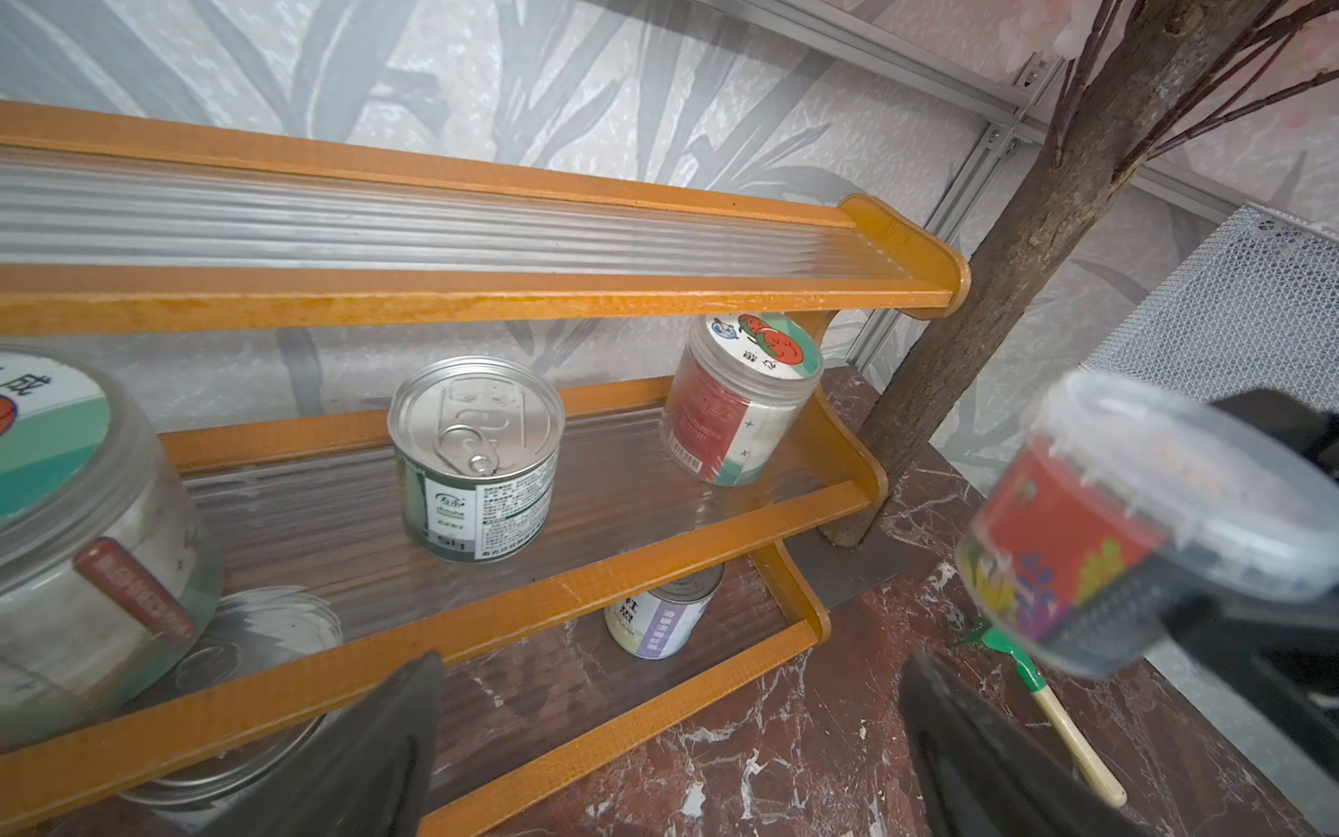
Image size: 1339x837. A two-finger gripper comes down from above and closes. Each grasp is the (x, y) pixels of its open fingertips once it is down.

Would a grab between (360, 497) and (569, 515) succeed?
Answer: Yes

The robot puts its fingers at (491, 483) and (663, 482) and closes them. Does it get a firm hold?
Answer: No

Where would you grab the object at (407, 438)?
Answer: [[377, 460], [570, 460]]

